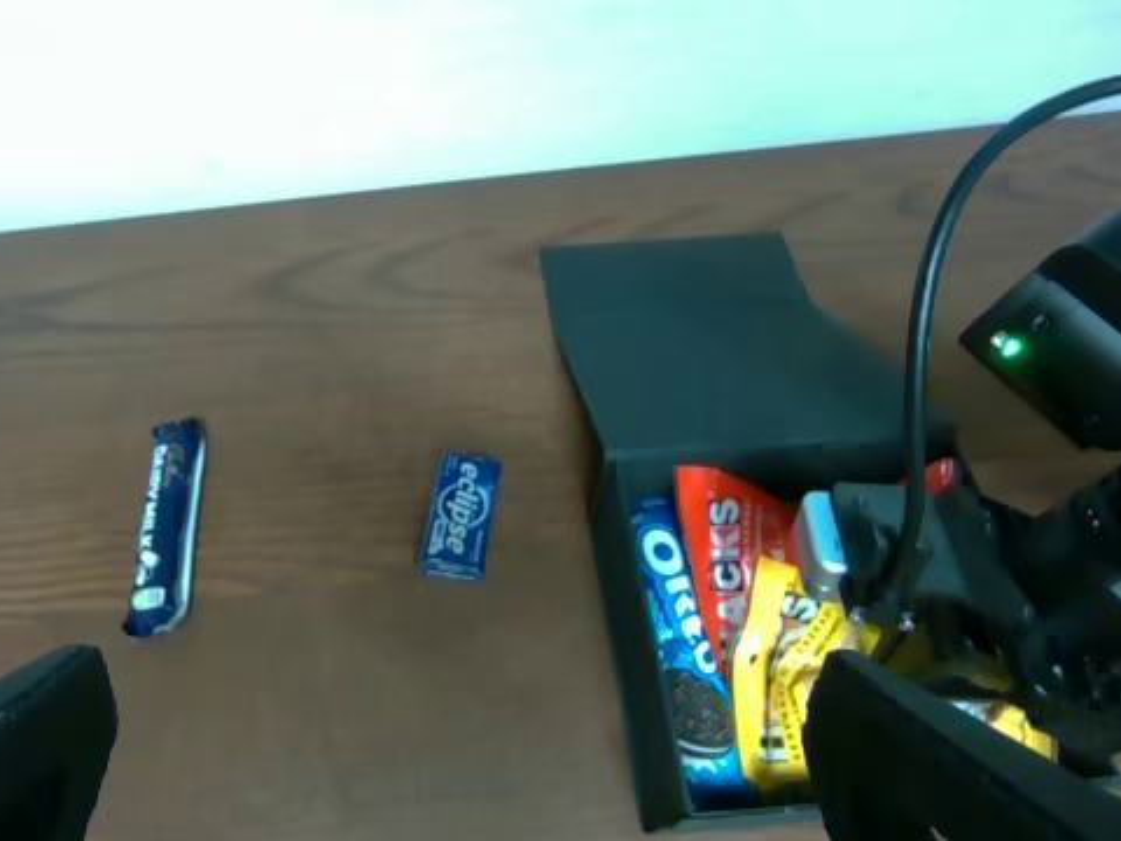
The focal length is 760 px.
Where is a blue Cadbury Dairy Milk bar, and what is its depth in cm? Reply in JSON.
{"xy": [180, 442], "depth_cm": 49.7}
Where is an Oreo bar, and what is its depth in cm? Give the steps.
Pixel: (461, 512)
Edges: (451, 577), (469, 454)
Size in the image = √((469 − 451)² + (577 − 454)²) = 124 px
Physical size ≈ 8.0 cm
Distance = focal length × physical size / size in the image = 760 × 8.0 / 124 = 49.0 cm
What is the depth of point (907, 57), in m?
0.66
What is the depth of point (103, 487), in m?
0.51
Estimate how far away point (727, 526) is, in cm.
41.4
